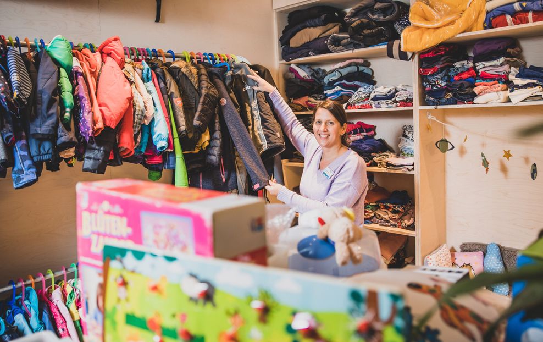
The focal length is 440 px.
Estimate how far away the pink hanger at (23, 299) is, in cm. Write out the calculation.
Edges: (20, 278), (28, 317)
True span ≈ 17.9 cm
Apparent span = √((28 − 20)² + (317 − 278)²) = 40 px
Depth = focal length × true span ÷ apparent span = 440 × 17.9 ÷ 40 = 196.9 cm
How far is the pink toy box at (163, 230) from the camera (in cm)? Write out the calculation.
Edges: (77, 258), (263, 258)
True span ≈ 24.5 cm
Apparent span = 263 − 77 = 186 px
Depth = focal length × true span ÷ apparent span = 440 × 24.5 ÷ 186 = 58.0 cm
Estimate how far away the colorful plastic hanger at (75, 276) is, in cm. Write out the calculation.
Edges: (75, 263), (72, 286)
True span ≈ 11.4 cm
Apparent span = √((75 − 72)² + (286 − 263)²) = 23 px
Depth = focal length × true span ÷ apparent span = 440 × 11.4 ÷ 23 = 218.1 cm
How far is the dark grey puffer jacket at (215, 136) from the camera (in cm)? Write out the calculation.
Edges: (217, 105), (212, 166)
True span ≈ 32.5 cm
Apparent span = √((217 − 212)² + (166 − 105)²) = 61 px
Depth = focal length × true span ÷ apparent span = 440 × 32.5 ÷ 61 = 234.4 cm
